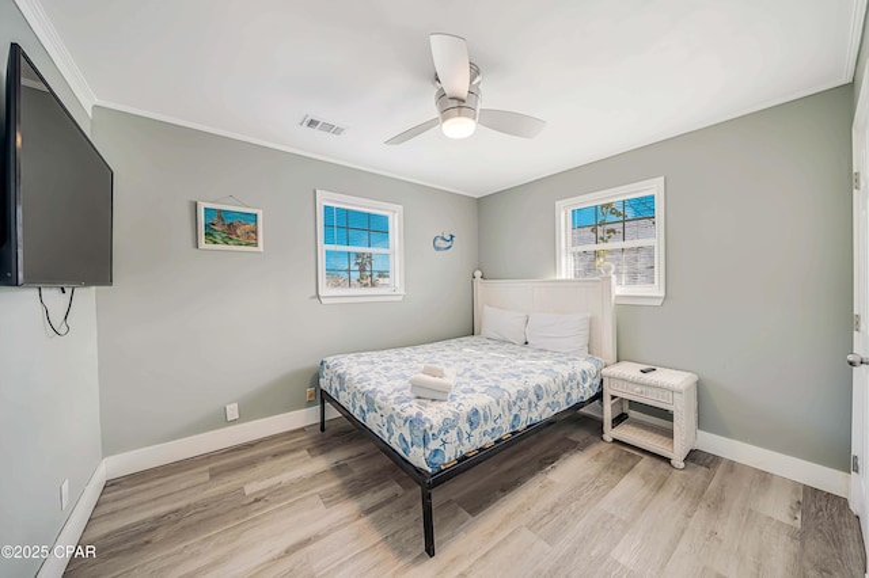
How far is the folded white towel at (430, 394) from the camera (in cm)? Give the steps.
Endpoints: (410, 391), (448, 397)
Actual span ≈ 22.1 cm
Span in pixels = sqrt((448 - 410)^2 + (397 - 391)^2) = 38 px
Focal length ≈ 320 px
Depth = focal length * actual span / span in pixels = 320 * 22.1 / 38 = 186.1 cm
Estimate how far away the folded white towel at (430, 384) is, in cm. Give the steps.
Endpoints: (410, 379), (451, 387)
Actual span ≈ 24.4 cm
Span in pixels = sqrt((451 - 410)^2 + (387 - 379)^2) = 42 px
Depth = focal length * actual span / span in pixels = 320 * 24.4 / 42 = 185.9 cm
